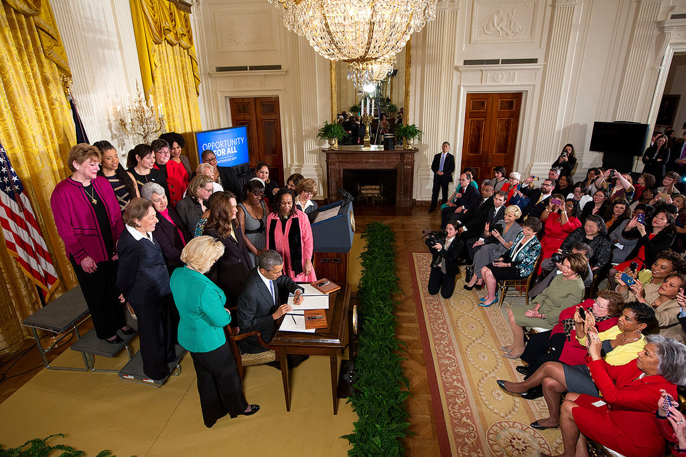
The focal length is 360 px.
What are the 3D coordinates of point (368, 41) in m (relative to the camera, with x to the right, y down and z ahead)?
(0.30, -2.16, 4.16)

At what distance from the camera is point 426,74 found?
8.53 m

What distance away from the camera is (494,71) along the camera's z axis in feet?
27.4

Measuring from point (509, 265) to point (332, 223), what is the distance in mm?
2413

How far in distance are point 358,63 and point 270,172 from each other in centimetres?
587

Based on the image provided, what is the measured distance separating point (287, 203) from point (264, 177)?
1.93m

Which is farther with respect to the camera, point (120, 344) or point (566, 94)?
point (566, 94)

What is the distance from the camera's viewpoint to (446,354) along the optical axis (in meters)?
3.96

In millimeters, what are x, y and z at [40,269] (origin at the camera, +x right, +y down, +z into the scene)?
(-3573, 483, 4258)

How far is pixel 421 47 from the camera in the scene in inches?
329

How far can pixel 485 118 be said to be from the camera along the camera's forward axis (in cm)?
888

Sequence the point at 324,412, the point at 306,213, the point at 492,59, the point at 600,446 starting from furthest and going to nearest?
the point at 492,59, the point at 306,213, the point at 324,412, the point at 600,446

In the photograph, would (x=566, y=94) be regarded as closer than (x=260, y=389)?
No

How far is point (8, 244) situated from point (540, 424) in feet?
18.3

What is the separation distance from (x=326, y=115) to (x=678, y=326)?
778 cm

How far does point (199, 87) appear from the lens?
9086 mm

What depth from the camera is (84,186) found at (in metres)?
3.64

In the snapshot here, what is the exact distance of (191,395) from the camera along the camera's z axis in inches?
134

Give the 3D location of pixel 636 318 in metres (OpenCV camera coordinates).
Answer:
(2.12, 0.65, 2.60)

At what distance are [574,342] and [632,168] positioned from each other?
7767 mm

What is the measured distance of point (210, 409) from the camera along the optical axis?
299 centimetres

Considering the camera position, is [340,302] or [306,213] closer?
[340,302]

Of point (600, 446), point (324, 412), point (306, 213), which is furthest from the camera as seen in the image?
point (306, 213)
